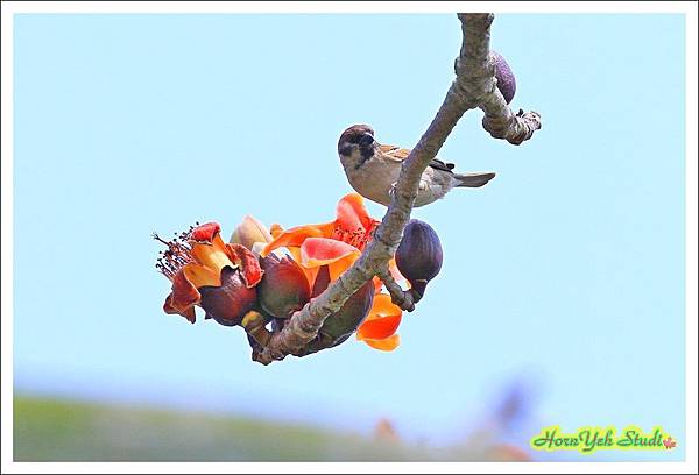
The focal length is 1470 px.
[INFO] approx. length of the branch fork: 301 mm.
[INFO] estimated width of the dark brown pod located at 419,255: 37 mm.
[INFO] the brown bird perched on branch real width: 62 mm.
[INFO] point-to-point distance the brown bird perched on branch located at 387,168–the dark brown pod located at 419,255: 395 mm.
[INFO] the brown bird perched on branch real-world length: 155 mm.
